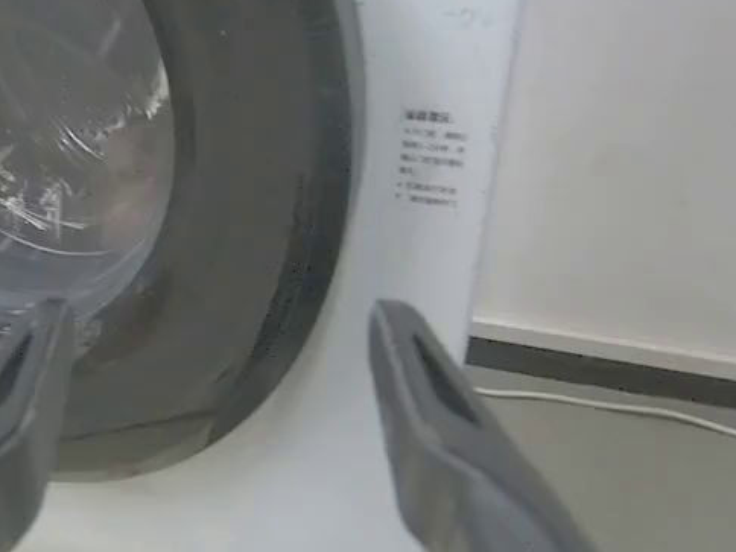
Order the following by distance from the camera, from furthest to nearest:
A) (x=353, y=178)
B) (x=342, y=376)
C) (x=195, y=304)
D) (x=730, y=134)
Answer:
(x=730, y=134) > (x=342, y=376) > (x=195, y=304) > (x=353, y=178)

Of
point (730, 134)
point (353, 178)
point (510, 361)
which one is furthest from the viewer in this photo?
point (510, 361)

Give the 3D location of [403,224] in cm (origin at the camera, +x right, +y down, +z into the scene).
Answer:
(1.6, -2.6, 38.7)

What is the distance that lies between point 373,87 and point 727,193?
0.674 m

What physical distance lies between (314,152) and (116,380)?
198 millimetres

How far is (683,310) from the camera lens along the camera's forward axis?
0.980 meters

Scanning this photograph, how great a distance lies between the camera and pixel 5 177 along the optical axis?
18.42 inches

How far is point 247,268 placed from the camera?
36.6 cm

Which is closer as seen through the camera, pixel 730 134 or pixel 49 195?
pixel 49 195

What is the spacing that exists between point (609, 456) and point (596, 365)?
134 mm

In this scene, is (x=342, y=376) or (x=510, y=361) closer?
(x=342, y=376)

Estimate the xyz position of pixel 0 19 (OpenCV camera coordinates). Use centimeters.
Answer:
(-21.8, -15.6, 41.2)

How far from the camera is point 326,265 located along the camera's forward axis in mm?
355

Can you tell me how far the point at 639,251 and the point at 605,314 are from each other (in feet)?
0.300

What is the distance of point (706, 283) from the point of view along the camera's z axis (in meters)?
0.962

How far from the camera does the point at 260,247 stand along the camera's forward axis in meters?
0.357

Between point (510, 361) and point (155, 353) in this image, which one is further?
point (510, 361)

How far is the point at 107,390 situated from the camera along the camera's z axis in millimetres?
429

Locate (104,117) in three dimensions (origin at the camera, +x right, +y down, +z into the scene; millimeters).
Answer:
(-158, -97, 429)

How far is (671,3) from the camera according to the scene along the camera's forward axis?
83.4cm

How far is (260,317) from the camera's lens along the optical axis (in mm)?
372

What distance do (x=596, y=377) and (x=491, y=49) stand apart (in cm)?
77.0

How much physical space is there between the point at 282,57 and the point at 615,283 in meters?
0.752
